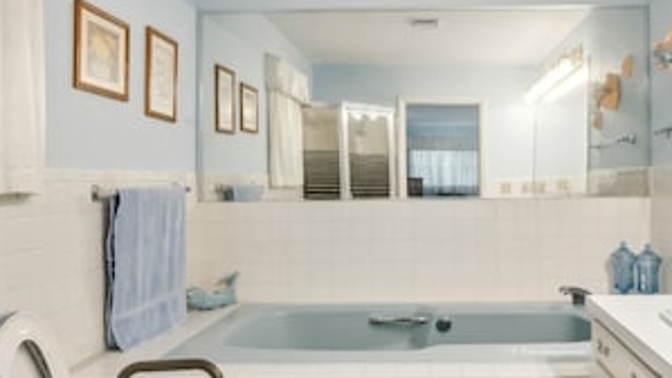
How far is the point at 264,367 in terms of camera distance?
7.27 feet

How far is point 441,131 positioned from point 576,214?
0.83m

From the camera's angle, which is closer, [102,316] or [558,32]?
[102,316]

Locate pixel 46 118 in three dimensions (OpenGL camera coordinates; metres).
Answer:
(-0.89, 0.22, -2.16)

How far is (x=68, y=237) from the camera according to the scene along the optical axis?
2.28 m

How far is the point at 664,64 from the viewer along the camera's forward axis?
2.57 meters

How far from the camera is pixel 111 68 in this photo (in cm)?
250

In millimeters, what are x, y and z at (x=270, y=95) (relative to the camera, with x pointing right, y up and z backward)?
(-309, 480, -3370)

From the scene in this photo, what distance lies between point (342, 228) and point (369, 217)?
152 millimetres

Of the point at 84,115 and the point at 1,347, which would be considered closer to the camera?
the point at 1,347

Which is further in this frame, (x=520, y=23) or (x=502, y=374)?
(x=520, y=23)

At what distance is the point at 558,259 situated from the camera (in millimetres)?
3096

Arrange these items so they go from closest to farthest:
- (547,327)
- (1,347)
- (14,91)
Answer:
(1,347)
(14,91)
(547,327)

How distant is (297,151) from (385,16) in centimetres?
83

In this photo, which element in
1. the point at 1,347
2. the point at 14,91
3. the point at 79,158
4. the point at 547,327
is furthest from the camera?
the point at 547,327

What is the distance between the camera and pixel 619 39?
3033mm

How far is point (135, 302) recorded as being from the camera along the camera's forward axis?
8.47 ft

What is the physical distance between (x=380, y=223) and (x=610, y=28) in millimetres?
1551

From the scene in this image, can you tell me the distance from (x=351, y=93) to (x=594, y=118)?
129cm

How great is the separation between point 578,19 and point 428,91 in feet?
2.81

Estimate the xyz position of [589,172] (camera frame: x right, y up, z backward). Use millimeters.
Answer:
(1347, 90, -3128)

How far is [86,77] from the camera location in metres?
2.35

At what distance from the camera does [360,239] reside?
3.28m
